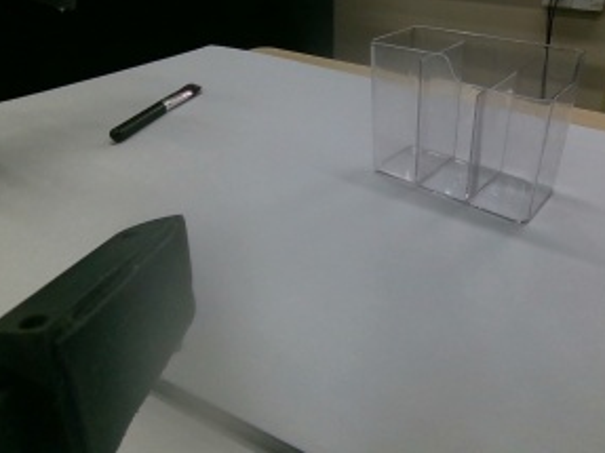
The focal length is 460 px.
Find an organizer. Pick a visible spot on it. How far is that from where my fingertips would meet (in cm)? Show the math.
Where the fingertips would meet: pixel (408, 226), depth ≈ 11.2 cm
Organizer: pixel (473, 91), depth ≈ 27.5 cm
Forward = object depth - fingertip depth = 27.5 - 11.2 = 16.3 cm
Right of the fingertips ≈ 5.2 cm
Down from the fingertips ≈ -7.1 cm
Distance = sqrt(forward^2 + right^2 + down^2) = sqrt(16.3^2 + 5.2^2 + (-7.1)^2) = 18.5 cm
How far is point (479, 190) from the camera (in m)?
0.306
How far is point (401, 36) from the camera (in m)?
0.337
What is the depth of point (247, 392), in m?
0.198
